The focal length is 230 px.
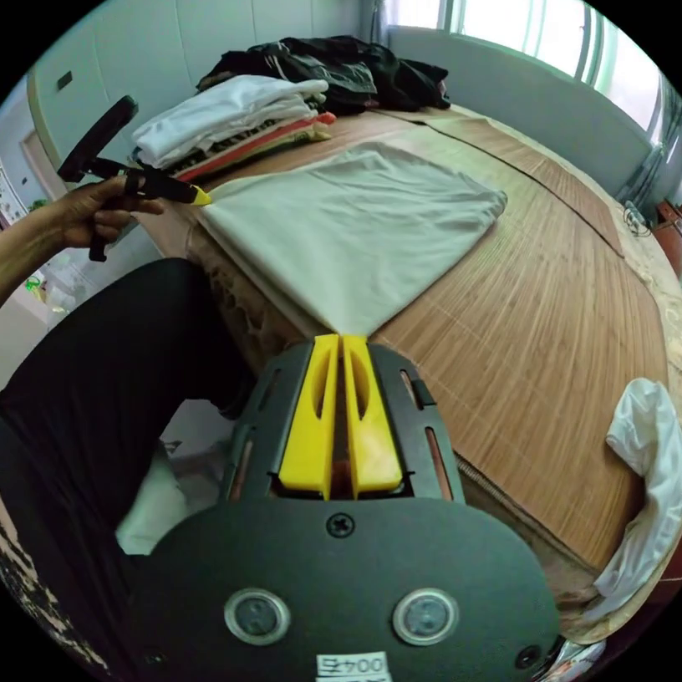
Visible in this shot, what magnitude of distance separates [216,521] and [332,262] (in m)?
0.249

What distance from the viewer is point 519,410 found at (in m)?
0.184

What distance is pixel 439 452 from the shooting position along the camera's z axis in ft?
0.213

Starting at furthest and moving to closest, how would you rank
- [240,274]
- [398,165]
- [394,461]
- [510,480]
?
[398,165], [240,274], [510,480], [394,461]

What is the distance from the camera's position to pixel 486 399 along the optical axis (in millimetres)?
190

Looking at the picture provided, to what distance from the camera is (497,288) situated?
0.252 m

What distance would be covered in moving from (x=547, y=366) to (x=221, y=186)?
532 millimetres

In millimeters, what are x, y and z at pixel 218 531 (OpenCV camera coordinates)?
(-30, 46, 40)

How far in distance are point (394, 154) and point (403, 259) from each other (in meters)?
0.294

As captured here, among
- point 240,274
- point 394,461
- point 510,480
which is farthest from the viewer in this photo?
point 240,274

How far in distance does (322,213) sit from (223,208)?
151mm

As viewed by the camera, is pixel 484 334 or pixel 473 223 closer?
pixel 484 334

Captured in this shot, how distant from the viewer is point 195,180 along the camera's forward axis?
1.189 ft

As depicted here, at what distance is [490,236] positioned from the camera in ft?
0.988

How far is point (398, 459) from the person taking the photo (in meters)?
0.064

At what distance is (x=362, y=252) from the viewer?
0.261 meters

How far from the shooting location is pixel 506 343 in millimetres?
218

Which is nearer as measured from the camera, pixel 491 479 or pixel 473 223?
pixel 491 479

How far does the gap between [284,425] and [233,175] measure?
1.747 ft

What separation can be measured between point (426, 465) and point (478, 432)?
15.8cm

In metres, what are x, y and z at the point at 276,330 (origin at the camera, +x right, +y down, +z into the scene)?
(-0.070, -0.012, 0.246)

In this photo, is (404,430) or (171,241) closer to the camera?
(404,430)

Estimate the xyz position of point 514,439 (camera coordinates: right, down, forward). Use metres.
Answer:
(0.166, 0.092, 0.172)
